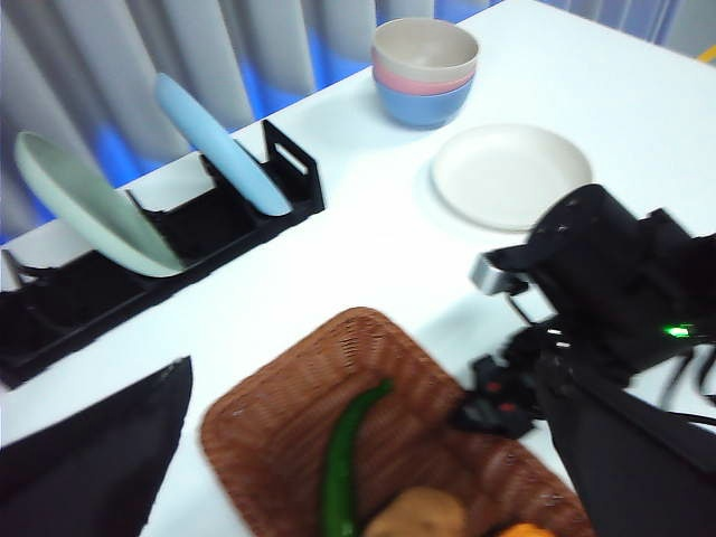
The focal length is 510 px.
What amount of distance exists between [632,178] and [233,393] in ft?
1.864

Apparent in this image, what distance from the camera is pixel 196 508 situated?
439mm

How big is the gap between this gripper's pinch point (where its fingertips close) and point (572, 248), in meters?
0.205

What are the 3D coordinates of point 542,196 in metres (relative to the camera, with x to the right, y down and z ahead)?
(0.225, -0.094, 0.653)

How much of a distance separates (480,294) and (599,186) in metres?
0.267

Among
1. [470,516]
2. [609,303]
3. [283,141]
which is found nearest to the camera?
[609,303]

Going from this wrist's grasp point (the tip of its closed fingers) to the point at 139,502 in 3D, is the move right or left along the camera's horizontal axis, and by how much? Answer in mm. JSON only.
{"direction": "left", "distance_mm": 46}

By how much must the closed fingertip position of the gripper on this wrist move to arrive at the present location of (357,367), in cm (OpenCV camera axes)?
(-0.9, 6.9, 36.4)

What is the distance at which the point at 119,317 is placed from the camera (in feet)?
1.827

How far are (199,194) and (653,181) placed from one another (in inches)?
23.77

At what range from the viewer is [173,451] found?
0.119 metres

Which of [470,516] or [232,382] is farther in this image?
[232,382]

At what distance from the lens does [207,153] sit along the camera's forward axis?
1.637ft

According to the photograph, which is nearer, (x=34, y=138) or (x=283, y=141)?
(x=34, y=138)

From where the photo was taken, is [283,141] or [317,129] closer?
[283,141]

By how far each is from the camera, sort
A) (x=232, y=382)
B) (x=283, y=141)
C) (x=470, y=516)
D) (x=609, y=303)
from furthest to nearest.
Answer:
1. (x=283, y=141)
2. (x=232, y=382)
3. (x=470, y=516)
4. (x=609, y=303)

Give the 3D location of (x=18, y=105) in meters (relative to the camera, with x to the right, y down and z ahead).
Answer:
(-0.405, -0.190, 0.591)

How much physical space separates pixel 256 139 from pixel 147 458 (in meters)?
0.711

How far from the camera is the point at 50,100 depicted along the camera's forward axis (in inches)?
23.93

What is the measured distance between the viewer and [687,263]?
0.281 meters

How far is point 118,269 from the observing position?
1.933ft

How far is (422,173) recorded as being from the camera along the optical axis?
0.696m

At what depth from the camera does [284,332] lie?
1.790ft

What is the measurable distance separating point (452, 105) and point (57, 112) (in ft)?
1.662

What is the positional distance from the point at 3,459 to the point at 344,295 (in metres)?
0.491

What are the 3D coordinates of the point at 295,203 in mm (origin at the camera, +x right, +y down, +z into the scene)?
(-88, -83, 633)

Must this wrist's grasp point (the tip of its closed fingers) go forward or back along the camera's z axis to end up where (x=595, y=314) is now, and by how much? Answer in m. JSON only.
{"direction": "forward", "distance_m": 0.170}
